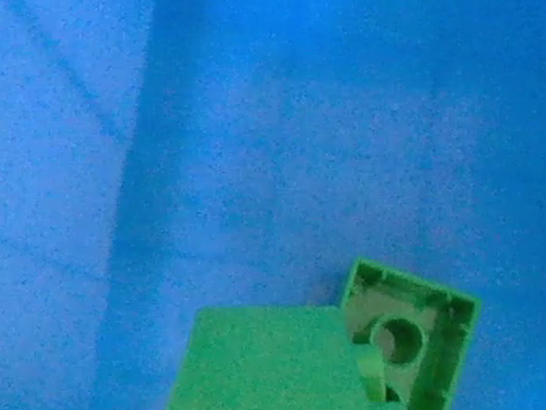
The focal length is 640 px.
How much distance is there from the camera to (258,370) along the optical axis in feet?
0.216

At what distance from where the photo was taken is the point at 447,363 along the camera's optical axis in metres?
0.151

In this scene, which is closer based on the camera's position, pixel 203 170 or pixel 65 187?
pixel 65 187

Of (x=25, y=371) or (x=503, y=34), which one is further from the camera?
(x=503, y=34)

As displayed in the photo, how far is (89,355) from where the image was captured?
0.523 ft

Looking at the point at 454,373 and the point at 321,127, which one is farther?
the point at 321,127

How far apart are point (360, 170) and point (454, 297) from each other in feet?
0.144

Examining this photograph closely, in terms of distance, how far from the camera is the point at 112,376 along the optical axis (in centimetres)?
16.2

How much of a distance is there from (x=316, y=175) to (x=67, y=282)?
7.1 centimetres

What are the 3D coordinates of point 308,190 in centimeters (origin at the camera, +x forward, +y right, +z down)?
(17.4, 1.0, -0.4)

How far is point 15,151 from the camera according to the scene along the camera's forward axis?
0.117m

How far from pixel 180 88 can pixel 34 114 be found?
0.203 feet

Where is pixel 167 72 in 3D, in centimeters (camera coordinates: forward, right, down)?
(18.1, -2.9, -3.6)

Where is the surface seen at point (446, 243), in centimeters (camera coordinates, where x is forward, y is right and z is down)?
(17.0, 4.7, 1.1)

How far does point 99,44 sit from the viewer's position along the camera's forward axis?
0.150 m

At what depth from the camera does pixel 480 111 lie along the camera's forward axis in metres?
0.178

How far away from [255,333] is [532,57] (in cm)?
14.0

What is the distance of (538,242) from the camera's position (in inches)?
6.69

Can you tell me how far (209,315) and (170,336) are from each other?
8.6cm

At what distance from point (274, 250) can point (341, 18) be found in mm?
68

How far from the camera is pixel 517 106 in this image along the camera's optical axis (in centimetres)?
17.8
